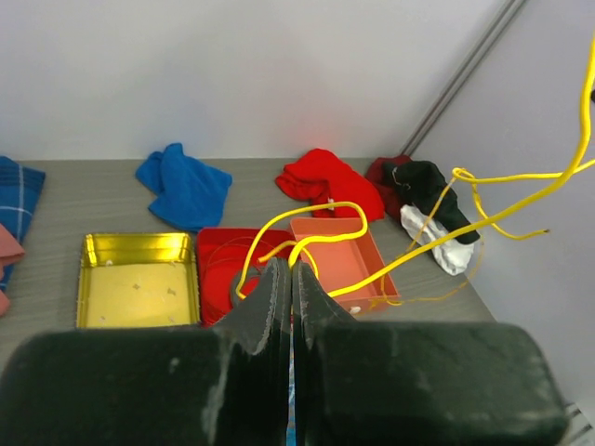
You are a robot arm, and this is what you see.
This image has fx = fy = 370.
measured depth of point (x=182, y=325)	56.7 centimeters
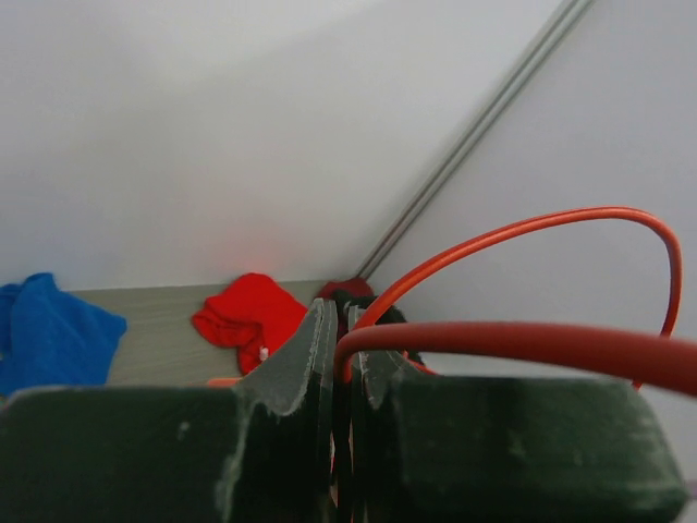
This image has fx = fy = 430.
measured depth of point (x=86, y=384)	58.8 centimeters
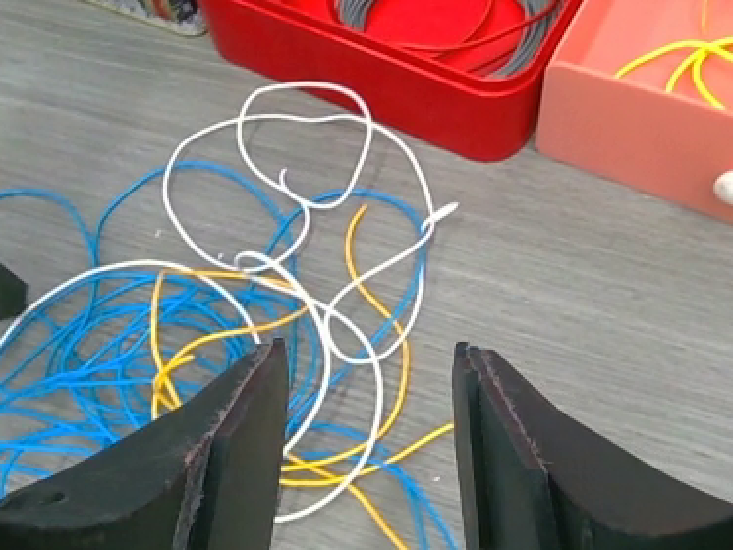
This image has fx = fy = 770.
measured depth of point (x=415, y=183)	37.3 centimeters
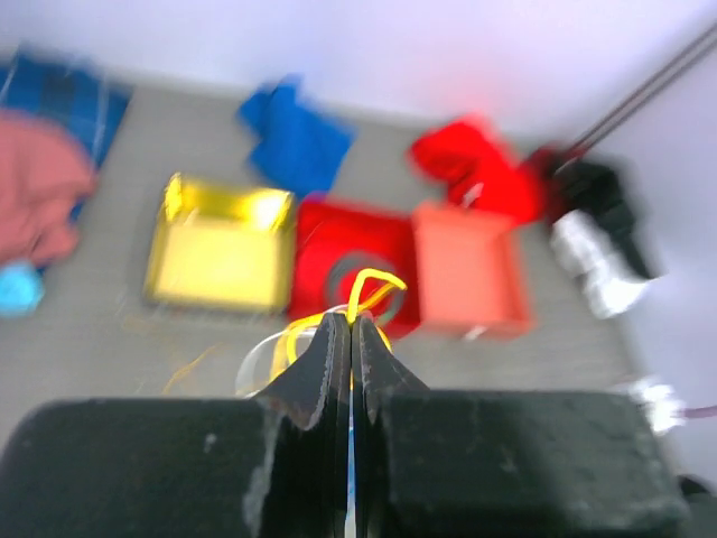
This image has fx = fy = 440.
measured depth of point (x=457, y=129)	85.1 centimeters
